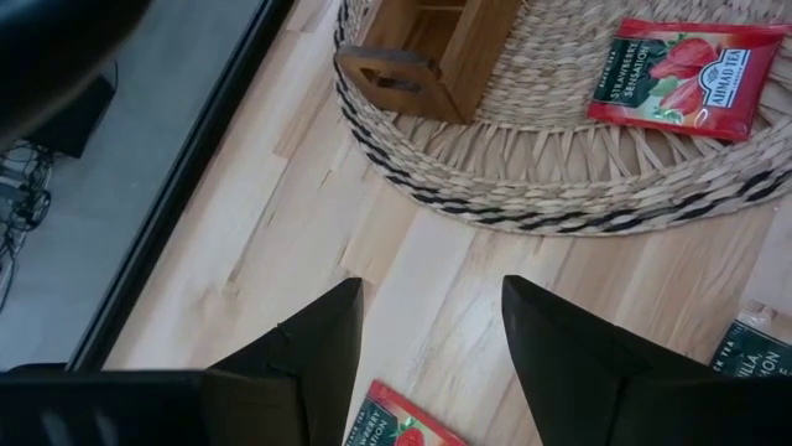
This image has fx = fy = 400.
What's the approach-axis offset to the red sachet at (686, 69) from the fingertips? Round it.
5 in

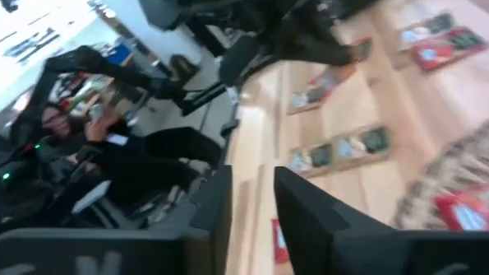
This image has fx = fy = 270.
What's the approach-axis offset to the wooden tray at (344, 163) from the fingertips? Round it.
10 in

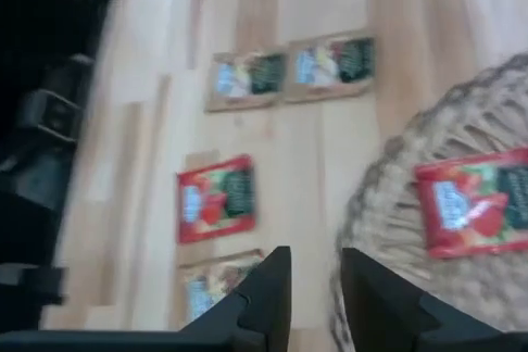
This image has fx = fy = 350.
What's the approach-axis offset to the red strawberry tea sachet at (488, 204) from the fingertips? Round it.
4 in

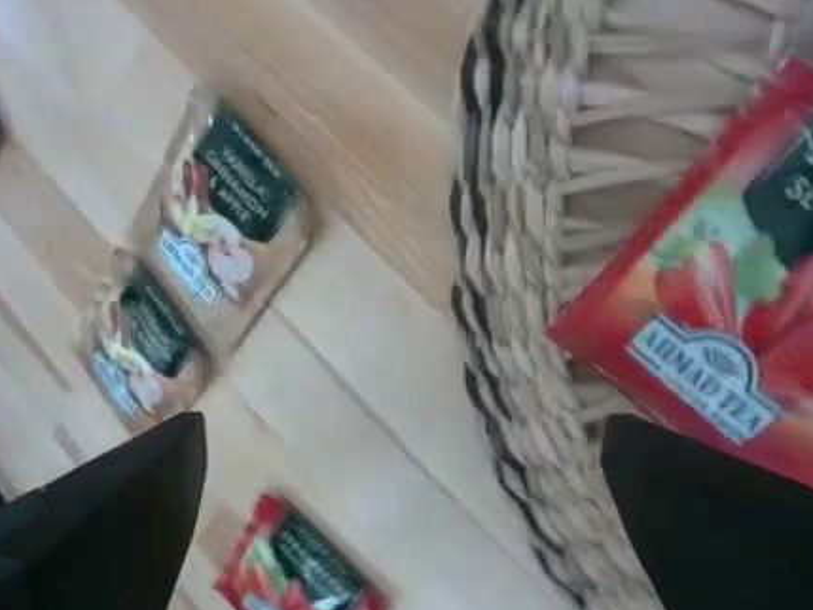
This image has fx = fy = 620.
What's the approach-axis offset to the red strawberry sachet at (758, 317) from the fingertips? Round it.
1 in

